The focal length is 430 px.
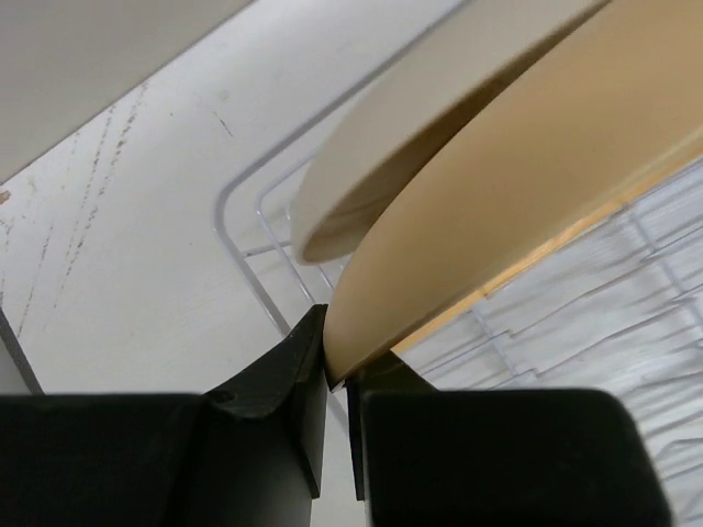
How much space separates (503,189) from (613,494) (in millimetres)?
52

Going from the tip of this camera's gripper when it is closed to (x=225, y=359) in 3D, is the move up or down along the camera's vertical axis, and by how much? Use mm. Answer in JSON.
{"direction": "down", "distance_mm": 59}

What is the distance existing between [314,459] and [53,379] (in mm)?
430

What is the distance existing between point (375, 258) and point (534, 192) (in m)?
0.04

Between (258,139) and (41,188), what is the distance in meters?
0.21

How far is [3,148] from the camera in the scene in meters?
0.34

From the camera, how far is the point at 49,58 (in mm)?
276

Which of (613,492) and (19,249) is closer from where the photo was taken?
(613,492)

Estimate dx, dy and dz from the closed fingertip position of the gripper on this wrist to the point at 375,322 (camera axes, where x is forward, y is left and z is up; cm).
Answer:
(-5.6, -1.0, 0.5)

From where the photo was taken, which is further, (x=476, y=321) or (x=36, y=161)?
(x=36, y=161)

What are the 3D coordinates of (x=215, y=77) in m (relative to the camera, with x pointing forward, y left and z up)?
(0.326, 0.106, 0.147)

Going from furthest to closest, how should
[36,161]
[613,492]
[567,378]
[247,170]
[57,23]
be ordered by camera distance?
[36,161], [247,170], [567,378], [57,23], [613,492]

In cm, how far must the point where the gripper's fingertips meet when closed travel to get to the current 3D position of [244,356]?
22.9

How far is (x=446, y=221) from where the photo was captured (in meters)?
0.08

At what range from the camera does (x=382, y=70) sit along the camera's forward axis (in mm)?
298

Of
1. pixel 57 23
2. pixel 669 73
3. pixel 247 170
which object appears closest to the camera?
pixel 669 73

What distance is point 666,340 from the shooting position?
0.28 meters

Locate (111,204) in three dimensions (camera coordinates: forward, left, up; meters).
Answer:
(0.364, 0.208, 0.055)

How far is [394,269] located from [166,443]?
0.06m

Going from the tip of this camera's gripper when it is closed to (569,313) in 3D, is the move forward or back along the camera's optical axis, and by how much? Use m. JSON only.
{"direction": "forward", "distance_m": 0.142}

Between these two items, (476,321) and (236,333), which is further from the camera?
(236,333)

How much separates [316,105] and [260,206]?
0.09m

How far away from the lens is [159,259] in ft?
1.18

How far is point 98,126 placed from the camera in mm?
356

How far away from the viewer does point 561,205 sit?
66 mm

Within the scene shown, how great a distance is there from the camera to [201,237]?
0.35 meters

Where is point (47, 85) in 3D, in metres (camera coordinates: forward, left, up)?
(0.297, 0.215, 0.129)
